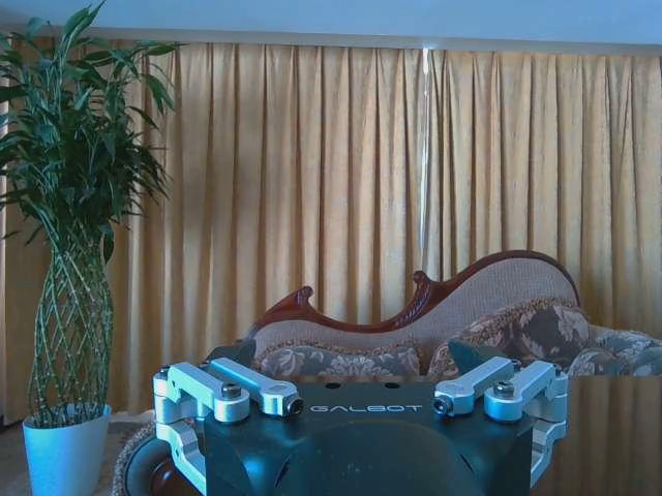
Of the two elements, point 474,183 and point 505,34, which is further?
point 474,183

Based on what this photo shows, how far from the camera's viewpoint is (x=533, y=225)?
2.613m

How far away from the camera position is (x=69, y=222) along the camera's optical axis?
175.4 centimetres

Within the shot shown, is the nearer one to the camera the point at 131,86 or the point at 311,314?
the point at 311,314

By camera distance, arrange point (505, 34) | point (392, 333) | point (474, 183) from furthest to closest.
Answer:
point (474, 183)
point (505, 34)
point (392, 333)

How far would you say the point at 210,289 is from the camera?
8.238 feet

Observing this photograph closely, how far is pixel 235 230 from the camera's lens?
8.221ft

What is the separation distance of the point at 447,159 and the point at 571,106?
0.903 meters

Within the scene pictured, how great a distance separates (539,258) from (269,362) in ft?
4.606

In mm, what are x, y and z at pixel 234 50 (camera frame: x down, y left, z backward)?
(-1254, 603, -2498)

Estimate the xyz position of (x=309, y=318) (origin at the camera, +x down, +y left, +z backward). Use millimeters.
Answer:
(313, 107, -1956)

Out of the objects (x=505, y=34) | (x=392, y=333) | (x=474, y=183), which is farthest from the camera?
(x=474, y=183)

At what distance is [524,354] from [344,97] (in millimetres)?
1776

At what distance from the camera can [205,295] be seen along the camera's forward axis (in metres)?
2.509

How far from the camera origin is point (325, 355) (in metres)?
1.718

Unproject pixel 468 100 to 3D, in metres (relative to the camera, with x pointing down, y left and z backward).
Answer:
(-0.978, -0.868, -2.595)

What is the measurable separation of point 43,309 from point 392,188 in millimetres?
1896

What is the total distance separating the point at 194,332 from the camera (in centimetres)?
250.2

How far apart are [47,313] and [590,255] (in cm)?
303.6

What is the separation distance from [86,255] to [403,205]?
1.720m

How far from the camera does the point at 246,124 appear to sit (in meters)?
2.502

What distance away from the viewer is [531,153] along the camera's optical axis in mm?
2615
